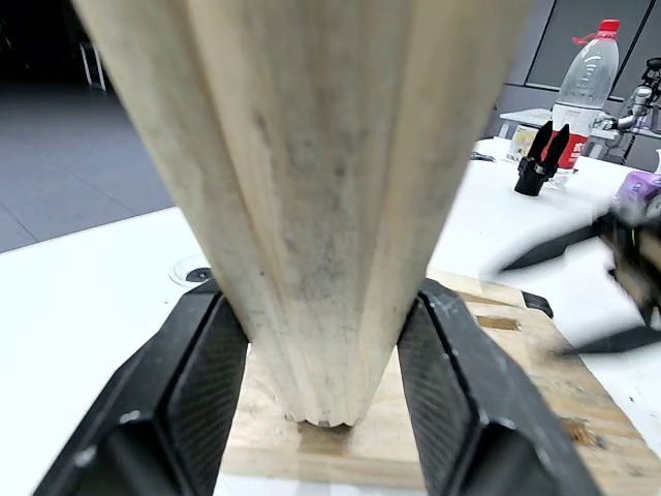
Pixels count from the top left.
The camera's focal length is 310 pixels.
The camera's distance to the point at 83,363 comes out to 19 centimetres.
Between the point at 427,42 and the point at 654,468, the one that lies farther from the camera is the point at 654,468.
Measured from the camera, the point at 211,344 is 6 centimetres away.
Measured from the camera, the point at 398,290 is 6 centimetres away.
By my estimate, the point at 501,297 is 29 centimetres from the camera.
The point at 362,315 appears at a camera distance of 7 centimetres.
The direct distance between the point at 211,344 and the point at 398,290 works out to 4 centimetres.
